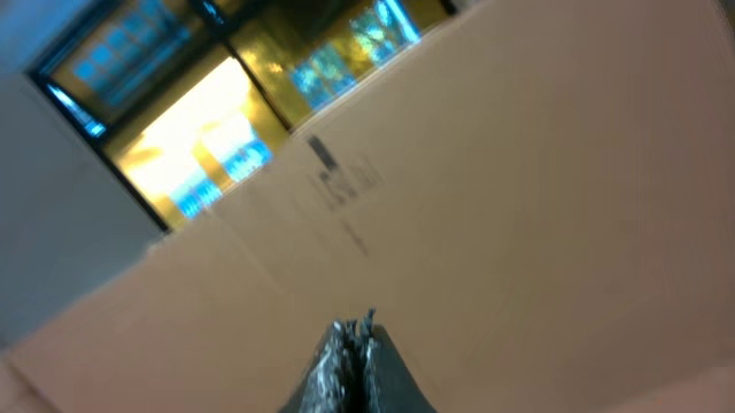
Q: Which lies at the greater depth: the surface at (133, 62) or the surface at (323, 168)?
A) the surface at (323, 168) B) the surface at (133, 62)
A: B
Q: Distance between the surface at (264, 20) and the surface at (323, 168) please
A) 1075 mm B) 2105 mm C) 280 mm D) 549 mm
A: B
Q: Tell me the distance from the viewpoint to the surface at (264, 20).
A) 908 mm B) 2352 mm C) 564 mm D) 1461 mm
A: B
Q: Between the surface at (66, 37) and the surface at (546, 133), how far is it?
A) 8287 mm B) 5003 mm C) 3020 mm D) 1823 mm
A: C
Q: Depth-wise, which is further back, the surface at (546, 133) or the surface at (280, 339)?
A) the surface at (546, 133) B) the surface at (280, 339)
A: B
